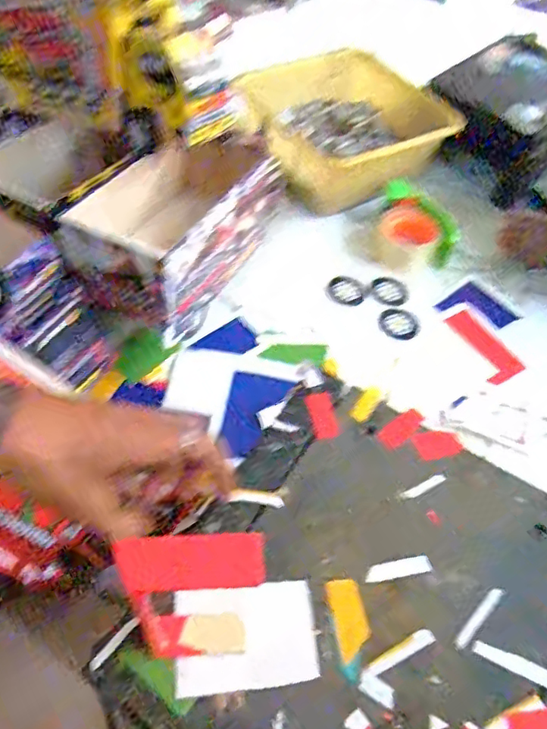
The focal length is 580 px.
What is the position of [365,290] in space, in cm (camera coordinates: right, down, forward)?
(12.8, -10.3, 80.8)

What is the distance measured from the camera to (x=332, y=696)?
34.5 centimetres

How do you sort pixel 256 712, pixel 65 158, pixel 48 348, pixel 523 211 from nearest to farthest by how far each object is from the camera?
1. pixel 256 712
2. pixel 48 348
3. pixel 65 158
4. pixel 523 211

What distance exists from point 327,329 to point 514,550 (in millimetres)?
420

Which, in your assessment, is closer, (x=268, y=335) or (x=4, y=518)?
(x=4, y=518)

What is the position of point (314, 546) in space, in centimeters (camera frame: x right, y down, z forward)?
(2.8, 12.5, 39.8)

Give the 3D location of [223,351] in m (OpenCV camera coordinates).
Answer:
(-0.062, -0.016, 0.722)

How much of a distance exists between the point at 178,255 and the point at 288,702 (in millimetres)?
407

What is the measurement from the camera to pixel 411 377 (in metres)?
0.738

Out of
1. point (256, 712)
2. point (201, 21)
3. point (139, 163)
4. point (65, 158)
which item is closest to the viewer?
point (256, 712)

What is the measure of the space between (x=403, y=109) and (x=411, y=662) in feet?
2.634

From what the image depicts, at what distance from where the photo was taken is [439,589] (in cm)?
38.5

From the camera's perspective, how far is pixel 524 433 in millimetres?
692

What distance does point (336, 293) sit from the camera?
0.802 metres

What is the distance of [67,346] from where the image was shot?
607 millimetres

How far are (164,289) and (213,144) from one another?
238 mm

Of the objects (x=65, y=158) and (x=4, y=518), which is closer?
(x=4, y=518)

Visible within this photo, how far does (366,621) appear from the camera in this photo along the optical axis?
14.60 inches

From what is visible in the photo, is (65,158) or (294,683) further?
(65,158)

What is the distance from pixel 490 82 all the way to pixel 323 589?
0.813 m

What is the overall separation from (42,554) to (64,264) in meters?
0.284

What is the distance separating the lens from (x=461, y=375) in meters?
0.733

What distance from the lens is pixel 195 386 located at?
692 mm
